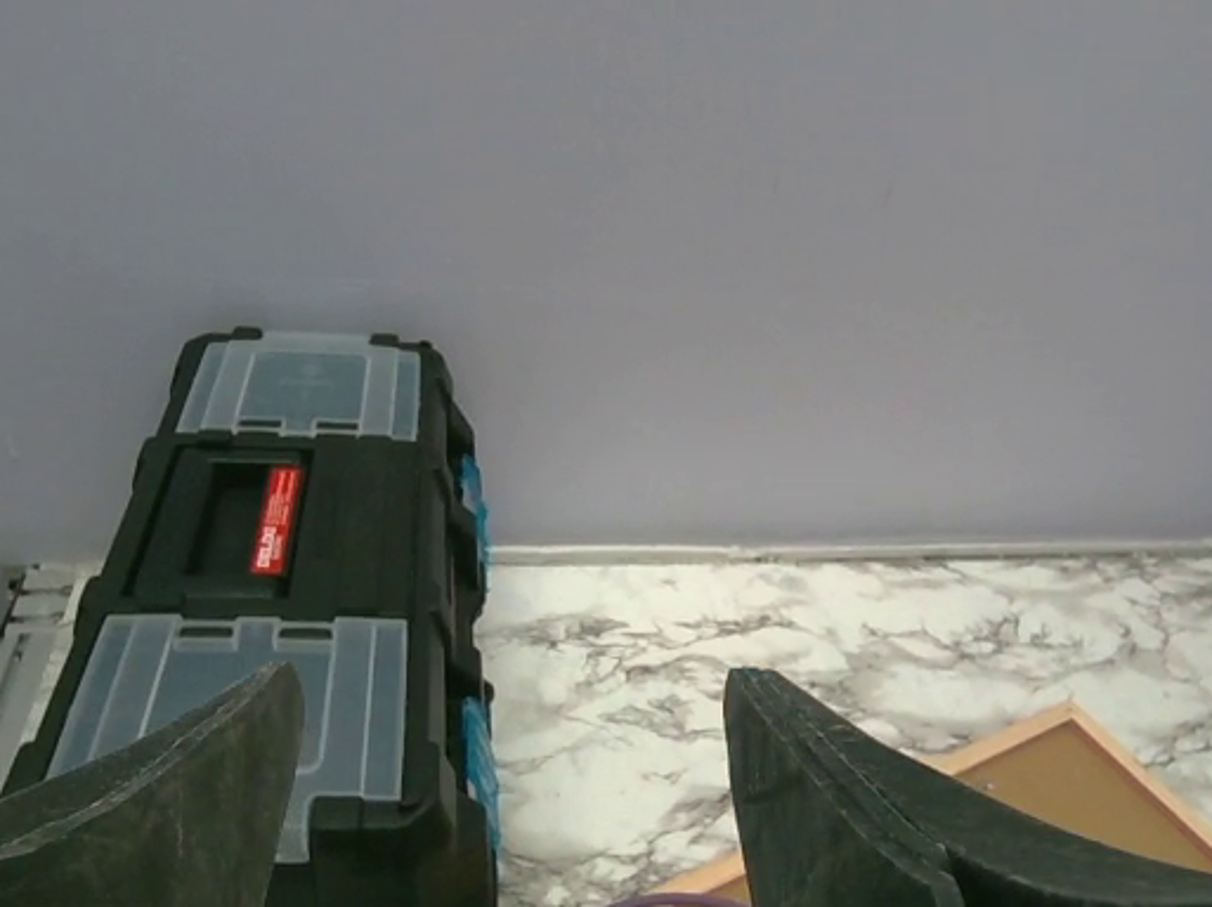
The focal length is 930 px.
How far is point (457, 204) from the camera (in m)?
0.595
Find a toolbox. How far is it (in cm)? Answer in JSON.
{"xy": [308, 542], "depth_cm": 48.4}
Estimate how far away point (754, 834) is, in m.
0.132
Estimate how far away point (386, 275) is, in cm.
62.2
